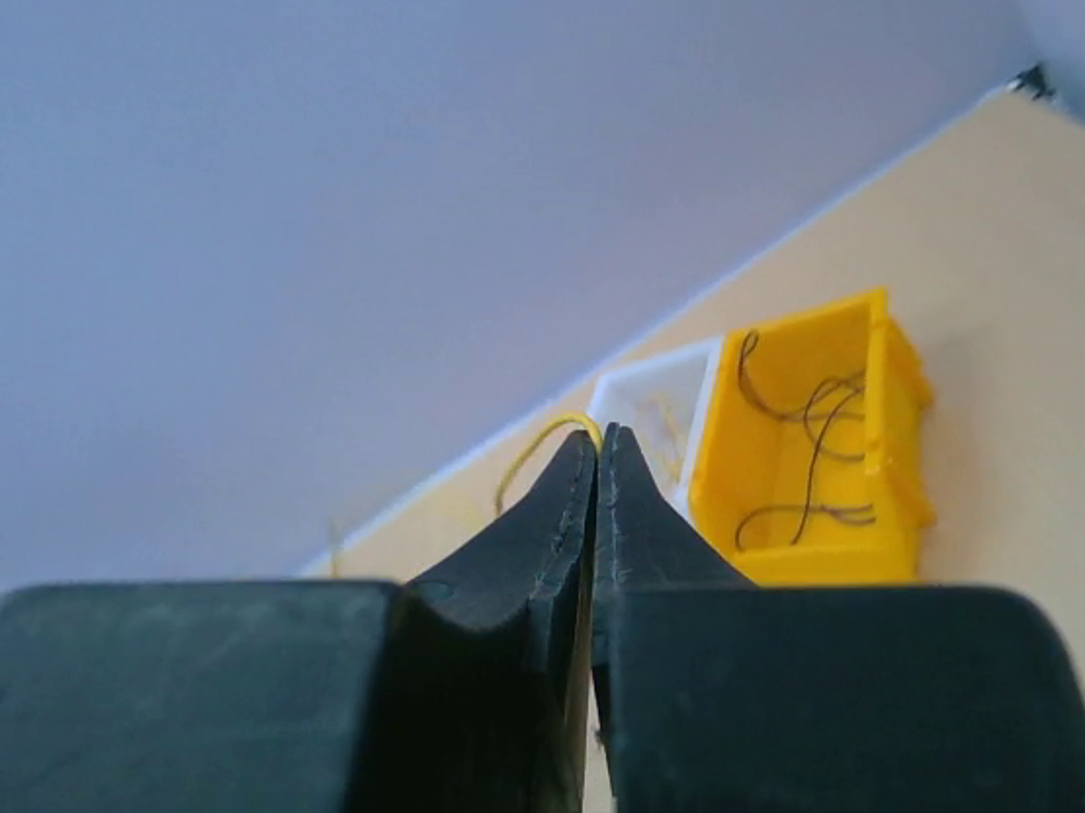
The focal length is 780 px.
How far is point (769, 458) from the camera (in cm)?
52.7
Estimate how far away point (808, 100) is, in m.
0.667
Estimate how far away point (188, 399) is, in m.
0.758
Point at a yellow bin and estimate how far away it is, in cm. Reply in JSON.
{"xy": [806, 479], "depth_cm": 51.0}
